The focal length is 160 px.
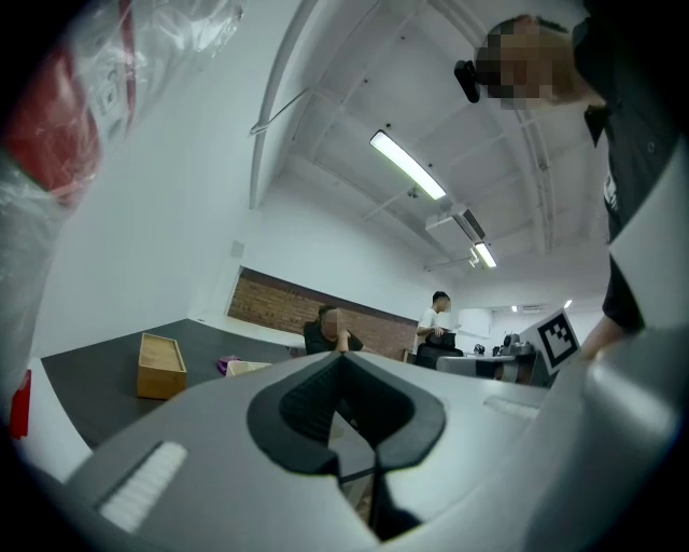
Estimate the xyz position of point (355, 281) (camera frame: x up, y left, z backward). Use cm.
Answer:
(-12.7, -22.4, -268.3)

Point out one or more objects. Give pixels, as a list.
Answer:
- cream box (247, 369)

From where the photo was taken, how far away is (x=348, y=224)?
2768 millimetres

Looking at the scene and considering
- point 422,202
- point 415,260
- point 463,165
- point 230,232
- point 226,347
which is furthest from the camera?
point 415,260

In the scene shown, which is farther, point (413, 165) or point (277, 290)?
point (277, 290)

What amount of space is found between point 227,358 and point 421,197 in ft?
10.153

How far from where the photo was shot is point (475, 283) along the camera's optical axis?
4.087 meters

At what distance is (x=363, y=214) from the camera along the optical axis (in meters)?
2.965

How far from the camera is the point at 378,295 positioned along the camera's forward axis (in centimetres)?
289.8

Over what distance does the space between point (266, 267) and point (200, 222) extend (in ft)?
4.248

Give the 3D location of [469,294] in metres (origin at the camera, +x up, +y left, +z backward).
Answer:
(-0.618, -3.827, -4.127)

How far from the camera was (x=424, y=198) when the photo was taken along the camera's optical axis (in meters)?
2.441

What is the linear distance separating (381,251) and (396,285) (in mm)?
744

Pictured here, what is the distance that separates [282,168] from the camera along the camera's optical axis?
224.4cm

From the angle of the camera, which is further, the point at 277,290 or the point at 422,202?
the point at 422,202

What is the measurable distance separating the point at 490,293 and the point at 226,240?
229.41 inches

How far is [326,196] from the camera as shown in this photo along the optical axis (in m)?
2.632

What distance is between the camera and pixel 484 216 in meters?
2.400
